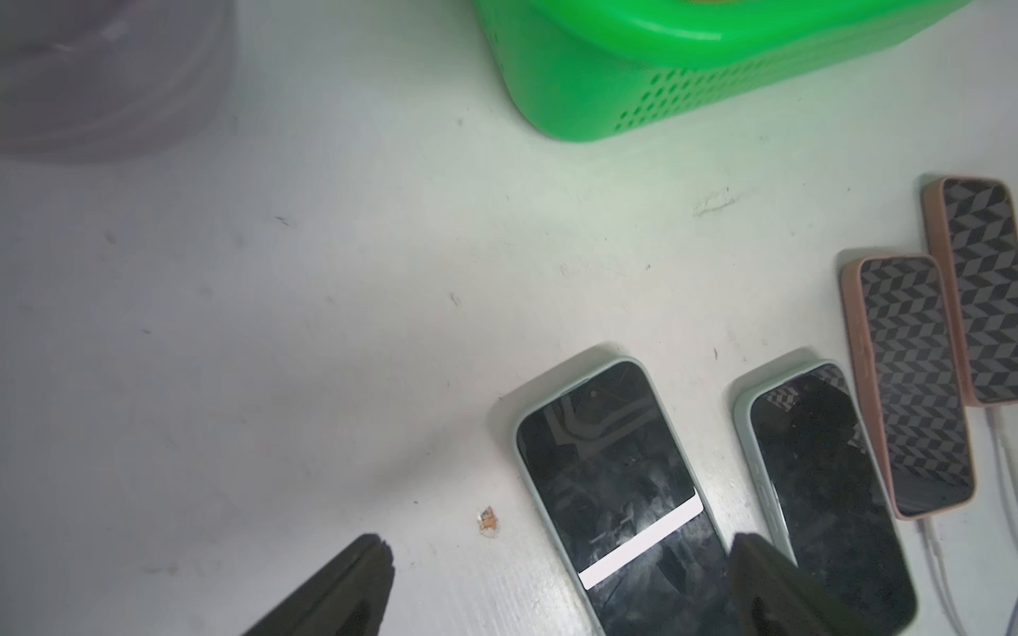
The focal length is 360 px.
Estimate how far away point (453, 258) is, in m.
0.174
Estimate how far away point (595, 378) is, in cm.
17.1
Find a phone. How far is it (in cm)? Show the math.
Location: (606, 469)
Endpoints: (559, 551), (698, 487)
Span in pixels = √((698 - 559)² + (551 - 487)²) = 153 px
True span ≈ 7.3 cm
Depth = focal length · true span / span in pixels = 360 · 7.3 / 153 = 17.2 cm
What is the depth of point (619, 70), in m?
0.130
